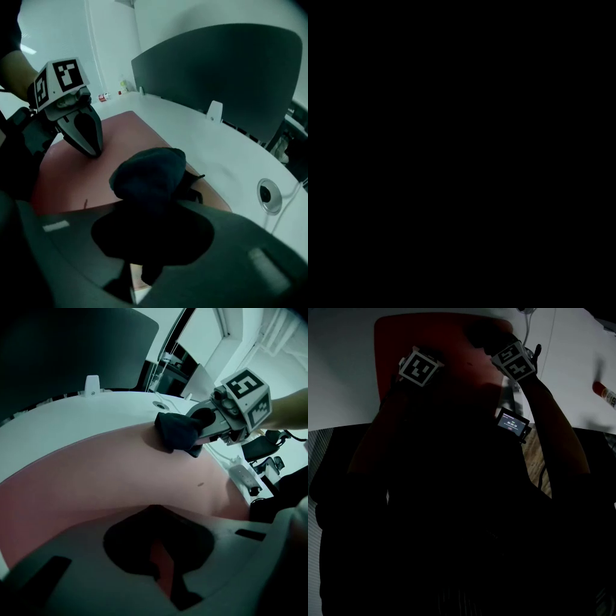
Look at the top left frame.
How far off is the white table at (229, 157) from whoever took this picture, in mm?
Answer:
139 millimeters
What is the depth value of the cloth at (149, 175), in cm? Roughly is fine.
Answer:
8 centimeters
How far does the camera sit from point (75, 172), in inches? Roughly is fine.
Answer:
6 inches
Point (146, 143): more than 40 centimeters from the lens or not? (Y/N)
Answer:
N
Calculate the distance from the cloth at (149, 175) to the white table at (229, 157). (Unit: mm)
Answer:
156 millimeters
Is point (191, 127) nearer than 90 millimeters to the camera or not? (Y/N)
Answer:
N
